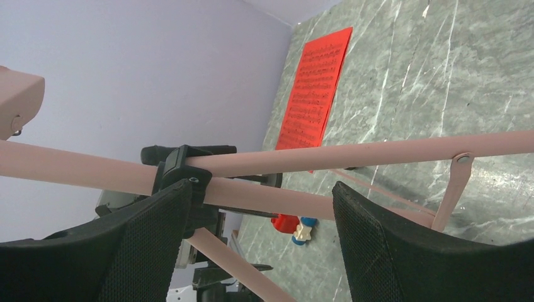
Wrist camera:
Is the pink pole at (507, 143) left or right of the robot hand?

Right.

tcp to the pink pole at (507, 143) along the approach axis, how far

About 0.7 inches.

